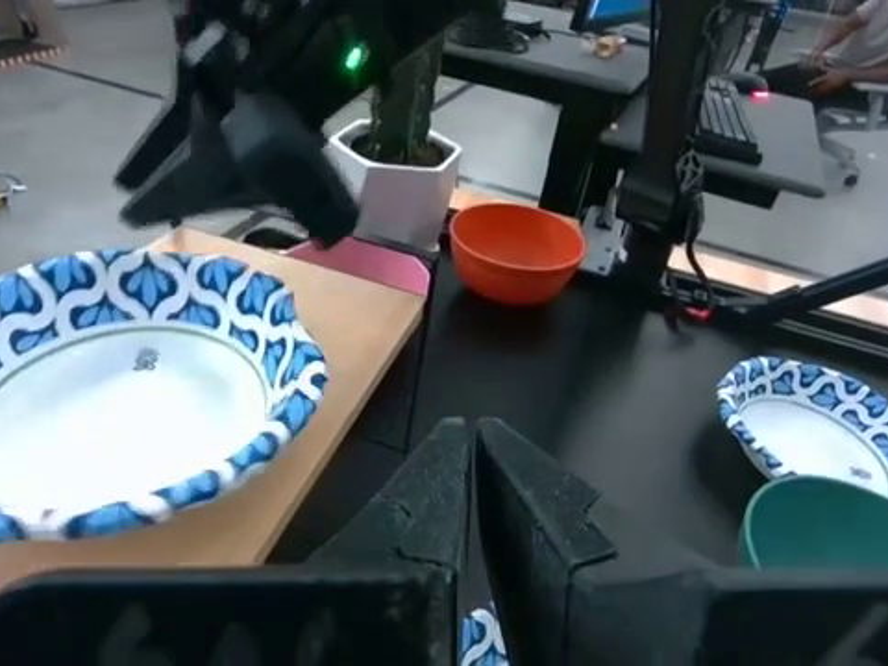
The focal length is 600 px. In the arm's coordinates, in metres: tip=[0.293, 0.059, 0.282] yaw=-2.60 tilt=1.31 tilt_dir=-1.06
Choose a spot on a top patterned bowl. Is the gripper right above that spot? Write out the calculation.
Top patterned bowl: at (106, 385)
Going straight down, the gripper lands: below the image
Error right in the image ≈ -0.156 m
Error up in the image ≈ 0.157 m
Image right, in the arm's axes = (cos(yaw), sin(yaw)) = (cos(-2.60), sin(-2.60)) = (-0.857, -0.516)
Image up, in the arm's axes = (-sin(yaw), cos(yaw)) = (0.516, -0.857)
Move = error right · image right + error up · image up = -0.156 · (-0.857, -0.516) + 0.157 · (0.516, -0.857) = (0.215, -0.054) m
Target = tip + move = (0.293, 0.059) + (0.215, -0.054) = (0.508, 0.005) m
Length of the move = √(0.215² + (-0.054)²) = 0.222 m
Lined up (within 0.02 m)? 0.222 ≥ 0.02, so no
